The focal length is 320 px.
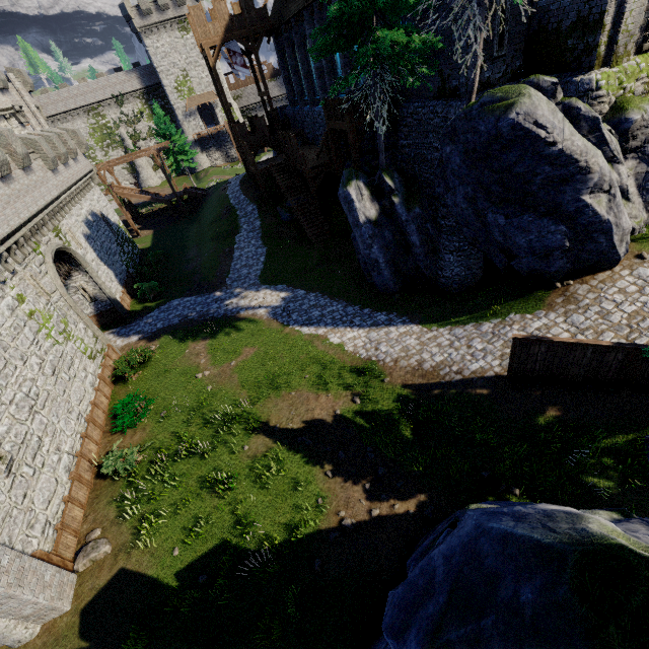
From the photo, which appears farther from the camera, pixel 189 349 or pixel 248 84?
pixel 248 84

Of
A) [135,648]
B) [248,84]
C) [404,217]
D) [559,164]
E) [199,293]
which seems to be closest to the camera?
[135,648]

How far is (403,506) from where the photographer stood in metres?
9.91

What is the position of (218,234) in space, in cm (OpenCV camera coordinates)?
(-985, -834, 3017)

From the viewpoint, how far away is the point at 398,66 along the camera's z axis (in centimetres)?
1248

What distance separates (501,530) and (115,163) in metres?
44.4

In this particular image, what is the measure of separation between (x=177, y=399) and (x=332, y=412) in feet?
26.5

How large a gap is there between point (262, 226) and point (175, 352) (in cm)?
1391

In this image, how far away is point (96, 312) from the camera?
23.3 m

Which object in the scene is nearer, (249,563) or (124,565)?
(249,563)

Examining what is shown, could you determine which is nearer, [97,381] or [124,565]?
[124,565]

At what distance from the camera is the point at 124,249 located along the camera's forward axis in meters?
30.2

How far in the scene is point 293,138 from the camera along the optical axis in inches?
955

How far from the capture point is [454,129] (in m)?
11.3

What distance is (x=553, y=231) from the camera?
1137 cm

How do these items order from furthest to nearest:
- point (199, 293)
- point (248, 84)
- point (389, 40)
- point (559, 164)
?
point (248, 84) > point (199, 293) > point (389, 40) > point (559, 164)

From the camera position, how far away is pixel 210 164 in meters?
59.9

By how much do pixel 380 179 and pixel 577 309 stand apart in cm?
1064

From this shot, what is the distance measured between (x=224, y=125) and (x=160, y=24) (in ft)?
47.8

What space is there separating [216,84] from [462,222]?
2879cm

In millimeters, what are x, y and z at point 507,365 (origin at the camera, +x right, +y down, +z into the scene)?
(6473, 1453, 11477)

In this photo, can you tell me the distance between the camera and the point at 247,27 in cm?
2648

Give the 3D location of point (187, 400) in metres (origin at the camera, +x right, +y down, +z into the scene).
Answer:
(-6.73, 3.70, 15.88)
